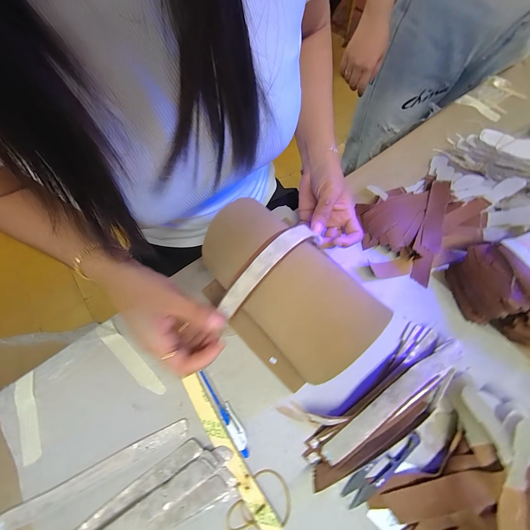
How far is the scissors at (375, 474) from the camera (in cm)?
25.9
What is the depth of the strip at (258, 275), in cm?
23.1
